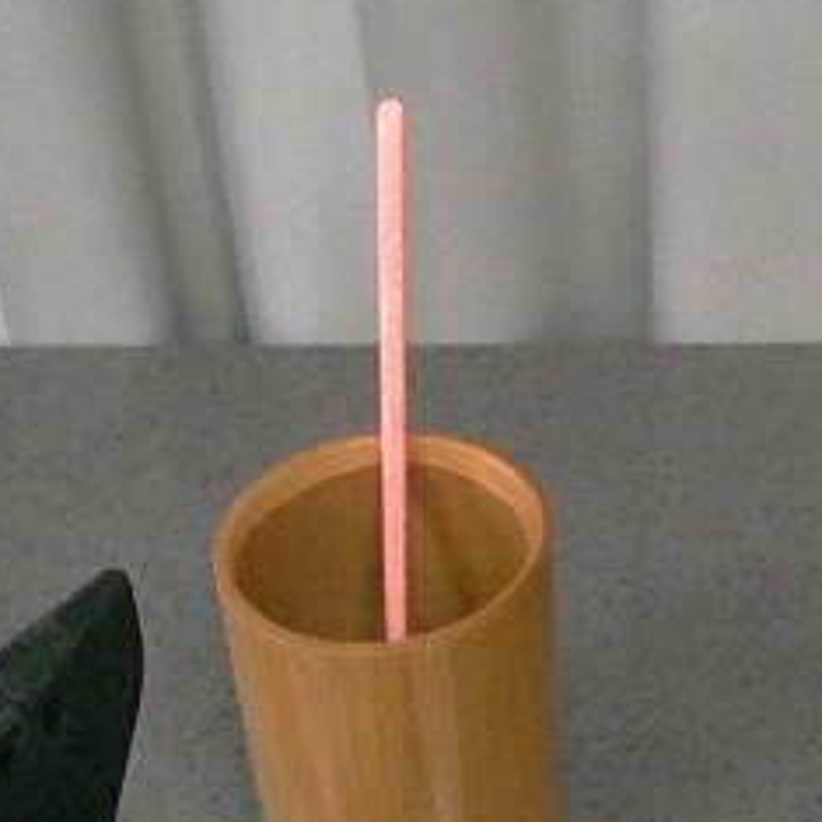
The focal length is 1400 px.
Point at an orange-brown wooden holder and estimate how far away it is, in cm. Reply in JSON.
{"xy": [404, 757], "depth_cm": 31.7}
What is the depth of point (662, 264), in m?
0.643
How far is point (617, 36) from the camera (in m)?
0.618
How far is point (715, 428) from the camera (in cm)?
59.3
